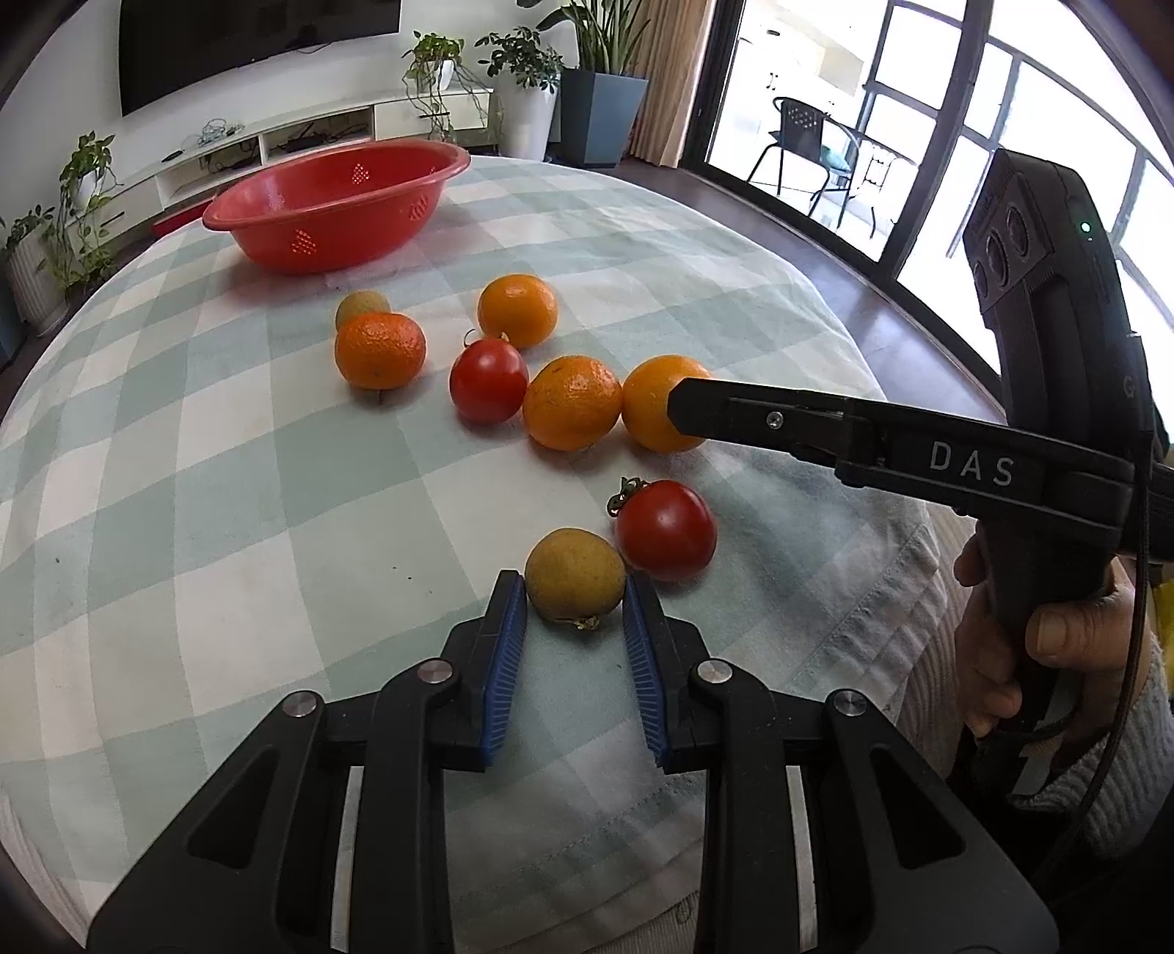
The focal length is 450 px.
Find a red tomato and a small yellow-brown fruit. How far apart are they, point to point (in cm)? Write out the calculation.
Red tomato: pixel (666, 528), depth: about 13.1 cm
Small yellow-brown fruit: pixel (574, 575), depth: about 11.3 cm
Offset across the image: about 2.9 cm
Depth offset = 13.1 - 11.3 = 1.8 cm
Total distance = sqrt(offset across the image^2 + depth offset^2) = sqrt(2.9^2 + 1.8^2) = 3.4 cm
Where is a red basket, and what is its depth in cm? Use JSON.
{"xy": [338, 205], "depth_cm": 18.3}
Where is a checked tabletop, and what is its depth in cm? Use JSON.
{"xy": [184, 476], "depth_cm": 14.0}
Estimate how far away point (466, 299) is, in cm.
23.0
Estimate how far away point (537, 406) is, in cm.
15.6
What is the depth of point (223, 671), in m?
0.10
